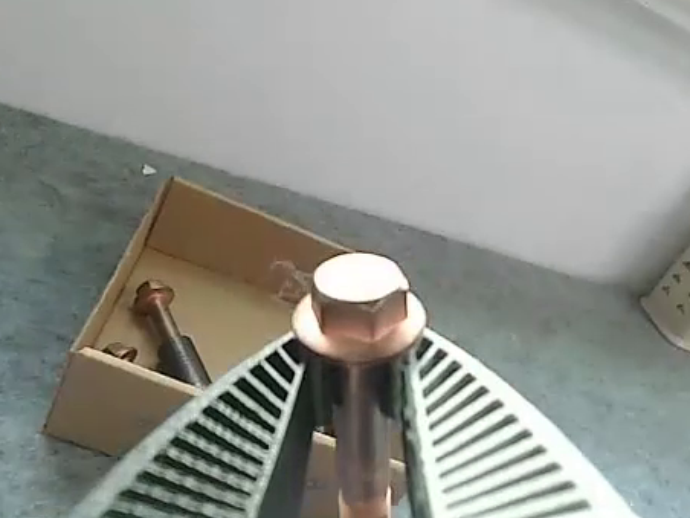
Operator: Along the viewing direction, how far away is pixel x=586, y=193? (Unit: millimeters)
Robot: 603 mm
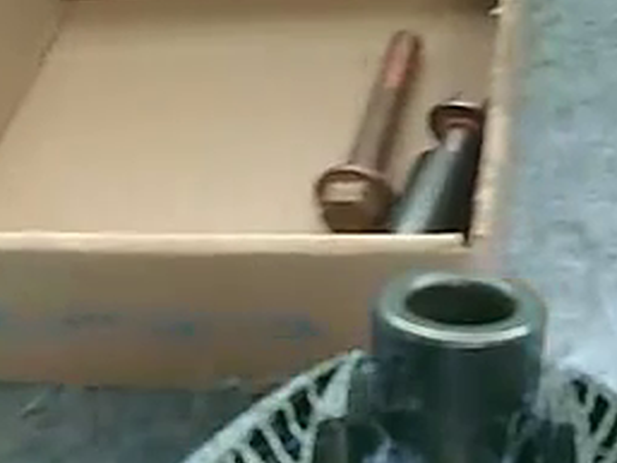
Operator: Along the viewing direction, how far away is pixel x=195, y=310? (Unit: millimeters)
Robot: 241 mm
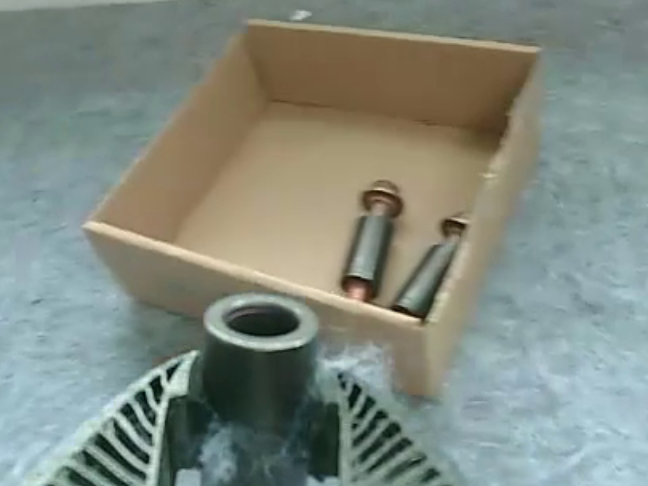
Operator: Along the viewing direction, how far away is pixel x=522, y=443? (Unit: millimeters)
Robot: 264 mm
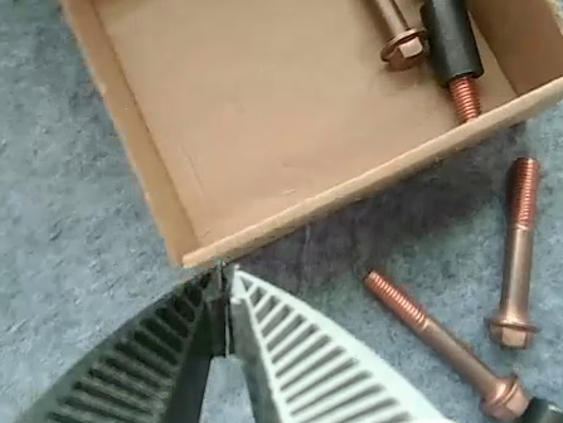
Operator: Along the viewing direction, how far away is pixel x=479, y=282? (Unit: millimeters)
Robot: 241 mm
